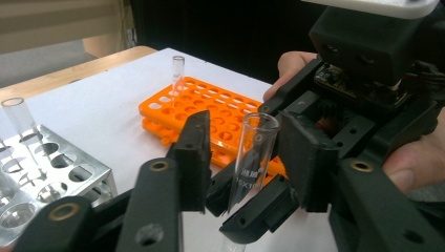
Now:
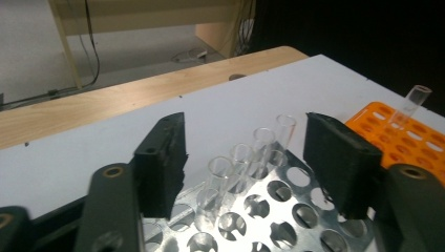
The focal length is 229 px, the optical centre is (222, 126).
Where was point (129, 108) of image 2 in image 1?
out of view
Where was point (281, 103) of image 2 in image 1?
[112, 96]
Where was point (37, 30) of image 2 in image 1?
out of view
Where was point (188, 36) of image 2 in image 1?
[77, 54]
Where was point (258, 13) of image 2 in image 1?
[136, 20]
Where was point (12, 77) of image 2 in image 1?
out of view
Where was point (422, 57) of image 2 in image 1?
[273, 38]
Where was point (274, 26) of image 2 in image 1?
[156, 31]
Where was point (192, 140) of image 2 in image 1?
out of view
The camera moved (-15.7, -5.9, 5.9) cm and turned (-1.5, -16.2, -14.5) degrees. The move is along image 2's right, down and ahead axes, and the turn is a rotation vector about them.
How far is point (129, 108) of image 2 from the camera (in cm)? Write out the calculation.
Match in image 1: out of view, so can't triangulate
Estimated depth ≈ 35.3 cm
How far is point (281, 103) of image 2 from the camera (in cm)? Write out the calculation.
Match in image 1: (112, 96)
Lens distortion: small
Without the rotation = (112, 96) rotated by (1.5, 16.2, 14.5) degrees = (193, 76)
Shift in x = 193 - 281 = -88 px
Pixels from centre = 193 - 222 = -29 px
Depth = (focal length * move right - pixels from centre * move ahead) / shift = (229 * (-15.7) - (-29) * 5.9) / (-88) = (-3595.3 - (-171.1)) / (-88) = -3424.2 / (-88) = 38.9 cm
